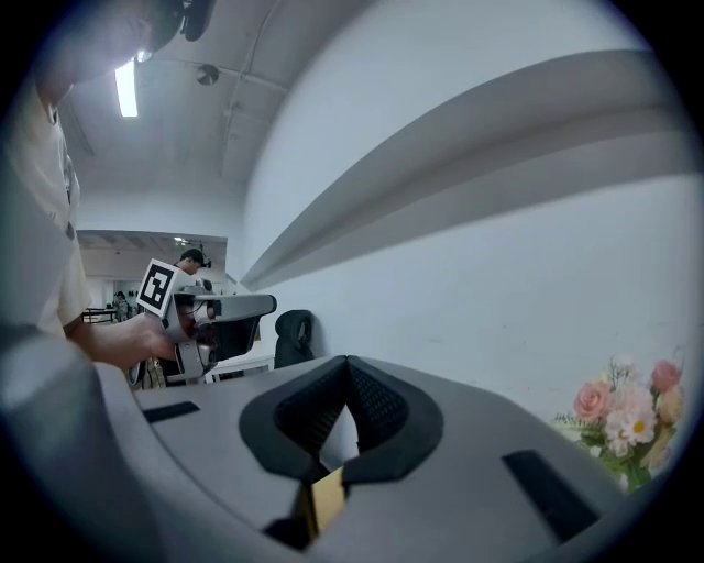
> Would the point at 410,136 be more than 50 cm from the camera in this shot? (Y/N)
N
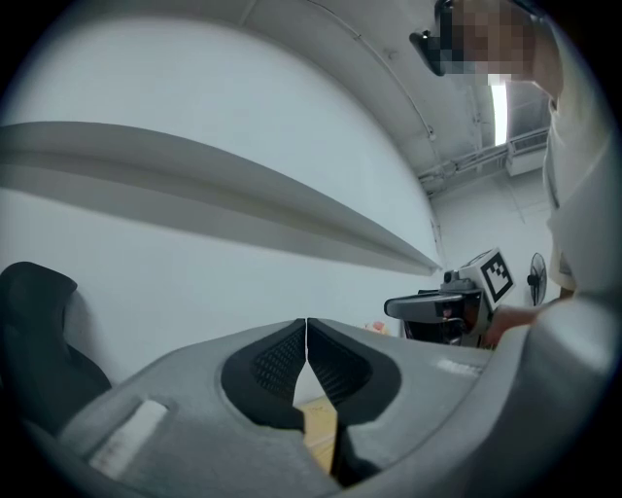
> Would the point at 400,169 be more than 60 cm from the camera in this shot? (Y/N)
Y
